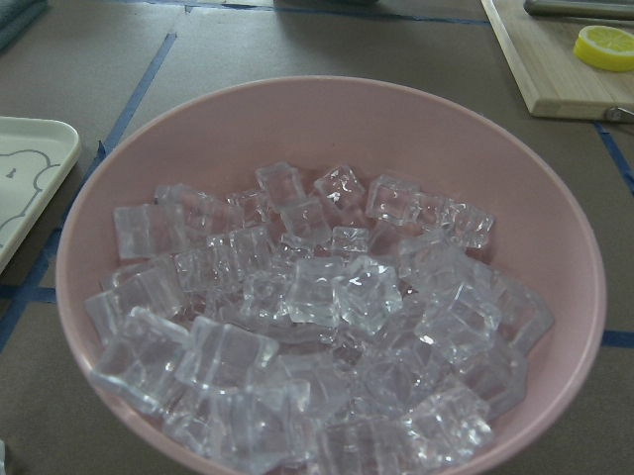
Q: Is pixel (418, 156) out past 10 centimeters from the camera? Return a boolean.
A: True
Q: distance pixel (62, 185) and pixel (31, 160)
(Unit: cm) Reply in plain English.
A: Going straight from pixel (62, 185) to pixel (31, 160) covers 3.7 centimeters.
Q: Camera distance of pixel (167, 132)? (Unit: cm) Reply in plain English.
A: Pixel (167, 132) is at a depth of 21.9 centimeters.
Q: Depth ordering question: pixel (31, 160) in front of pixel (560, 250) relative to the camera? Return a boolean.
A: False
Q: Do you think pixel (80, 285) or pixel (53, 366) is closer to the camera? Reply in plain English.
A: Out of pixel (80, 285) and pixel (53, 366), closest to the camera is pixel (80, 285).
